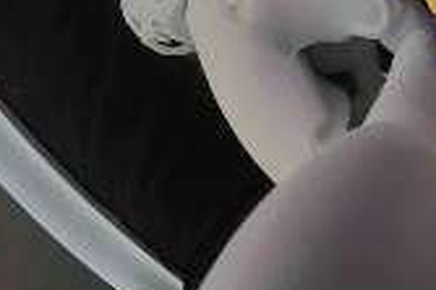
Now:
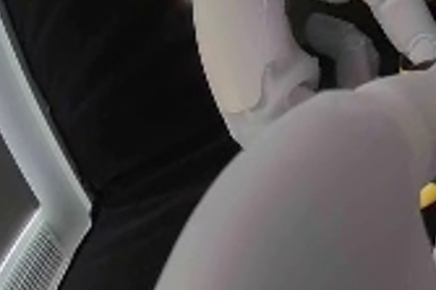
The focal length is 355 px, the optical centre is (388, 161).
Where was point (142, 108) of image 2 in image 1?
[200, 173]
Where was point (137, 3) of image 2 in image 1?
[163, 83]
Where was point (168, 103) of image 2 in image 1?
[222, 156]
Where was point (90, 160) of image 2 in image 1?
[169, 244]
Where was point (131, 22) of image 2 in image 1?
[164, 102]
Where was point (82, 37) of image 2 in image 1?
[125, 140]
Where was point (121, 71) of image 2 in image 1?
[170, 151]
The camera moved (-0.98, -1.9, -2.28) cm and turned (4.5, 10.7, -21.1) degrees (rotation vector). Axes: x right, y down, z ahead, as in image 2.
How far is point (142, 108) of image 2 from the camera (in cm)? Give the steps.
In image 1: (200, 173)
Lens distortion: too large to triangulate
Depth ~ 120.8 cm
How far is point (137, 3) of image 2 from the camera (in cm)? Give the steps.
In image 1: (163, 83)
Lens distortion: too large to triangulate
Depth ~ 105.1 cm
